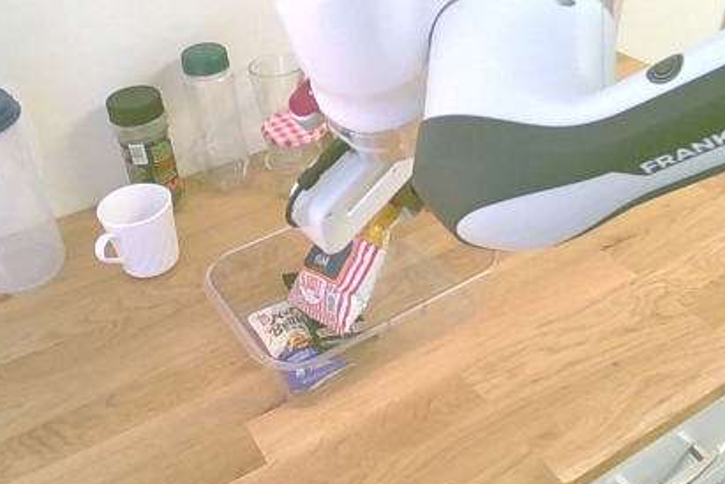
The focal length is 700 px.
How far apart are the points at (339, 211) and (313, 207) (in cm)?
2.1
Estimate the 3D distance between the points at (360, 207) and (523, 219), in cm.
20.7
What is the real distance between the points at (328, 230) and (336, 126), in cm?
8.6
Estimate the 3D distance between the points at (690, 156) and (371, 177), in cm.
24.5
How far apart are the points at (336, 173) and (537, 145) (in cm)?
20.4
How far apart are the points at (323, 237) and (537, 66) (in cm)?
22.7
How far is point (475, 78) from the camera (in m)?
0.325
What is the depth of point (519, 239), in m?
0.334
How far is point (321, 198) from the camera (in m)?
0.477
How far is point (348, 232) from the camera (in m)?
0.526
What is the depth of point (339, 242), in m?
0.526
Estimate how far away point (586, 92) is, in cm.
31.1
